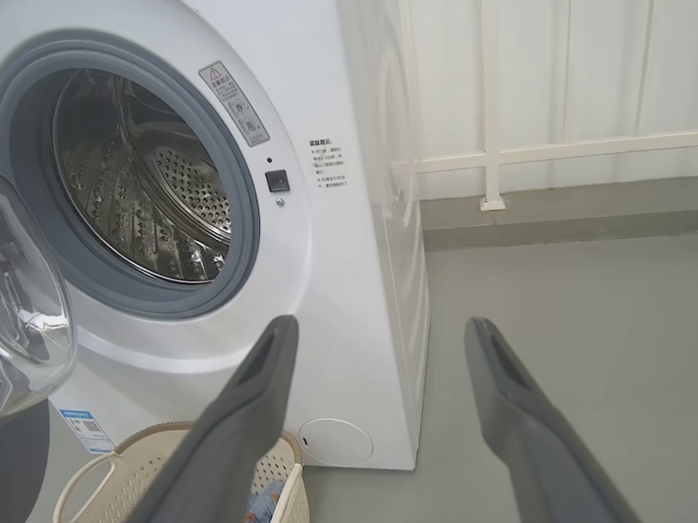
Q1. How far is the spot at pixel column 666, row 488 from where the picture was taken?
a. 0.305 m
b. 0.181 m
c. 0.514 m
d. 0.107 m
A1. c

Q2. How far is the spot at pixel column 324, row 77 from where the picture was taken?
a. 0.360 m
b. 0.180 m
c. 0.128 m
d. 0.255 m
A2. a

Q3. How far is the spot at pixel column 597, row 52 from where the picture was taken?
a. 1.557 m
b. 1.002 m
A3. b

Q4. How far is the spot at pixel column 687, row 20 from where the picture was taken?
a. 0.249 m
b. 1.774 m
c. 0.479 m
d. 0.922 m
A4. d

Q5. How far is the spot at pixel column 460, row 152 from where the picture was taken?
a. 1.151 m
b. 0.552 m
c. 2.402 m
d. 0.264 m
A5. a

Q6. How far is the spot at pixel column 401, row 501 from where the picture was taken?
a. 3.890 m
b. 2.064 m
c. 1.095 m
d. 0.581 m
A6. d

